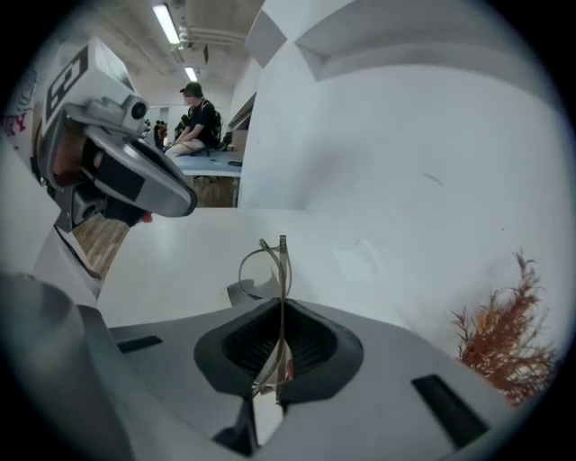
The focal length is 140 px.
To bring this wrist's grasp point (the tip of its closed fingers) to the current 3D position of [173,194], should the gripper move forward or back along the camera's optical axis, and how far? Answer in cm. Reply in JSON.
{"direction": "back", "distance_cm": 2.8}

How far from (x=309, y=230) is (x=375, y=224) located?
207 millimetres

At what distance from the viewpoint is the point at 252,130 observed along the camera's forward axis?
662 mm

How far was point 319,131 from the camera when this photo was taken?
460mm

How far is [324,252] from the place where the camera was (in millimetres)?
375

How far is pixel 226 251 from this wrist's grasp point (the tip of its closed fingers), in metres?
0.224

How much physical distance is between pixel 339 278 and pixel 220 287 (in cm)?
26.2

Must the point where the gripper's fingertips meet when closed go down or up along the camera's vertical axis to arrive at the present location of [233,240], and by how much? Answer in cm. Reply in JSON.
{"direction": "up", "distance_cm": 2.7}

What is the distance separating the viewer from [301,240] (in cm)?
39.2

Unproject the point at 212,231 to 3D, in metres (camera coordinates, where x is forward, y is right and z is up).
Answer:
(0.326, -0.193, -0.004)

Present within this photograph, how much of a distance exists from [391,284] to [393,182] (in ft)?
0.814

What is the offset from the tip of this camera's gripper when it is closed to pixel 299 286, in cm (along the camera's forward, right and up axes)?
(16.0, 3.1, -6.3)

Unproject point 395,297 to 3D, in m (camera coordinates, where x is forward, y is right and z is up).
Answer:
(0.261, 0.265, -0.165)

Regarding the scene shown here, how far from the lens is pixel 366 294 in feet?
0.924

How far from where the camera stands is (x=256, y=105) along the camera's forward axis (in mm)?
606

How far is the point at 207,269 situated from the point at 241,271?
0.224ft

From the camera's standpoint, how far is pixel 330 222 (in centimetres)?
45.5

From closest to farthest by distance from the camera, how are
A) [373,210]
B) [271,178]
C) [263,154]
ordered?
[373,210]
[263,154]
[271,178]

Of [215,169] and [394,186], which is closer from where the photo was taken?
[394,186]

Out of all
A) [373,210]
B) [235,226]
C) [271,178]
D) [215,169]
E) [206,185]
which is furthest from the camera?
[206,185]

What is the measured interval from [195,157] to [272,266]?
1.346 meters

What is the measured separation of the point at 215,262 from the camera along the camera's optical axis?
0.257 metres

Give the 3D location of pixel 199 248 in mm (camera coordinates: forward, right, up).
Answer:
(271, -196, -41)

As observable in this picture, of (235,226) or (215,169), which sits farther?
(215,169)

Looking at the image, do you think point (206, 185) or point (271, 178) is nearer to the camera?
point (271, 178)

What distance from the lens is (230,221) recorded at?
378 mm

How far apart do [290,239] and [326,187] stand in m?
0.236
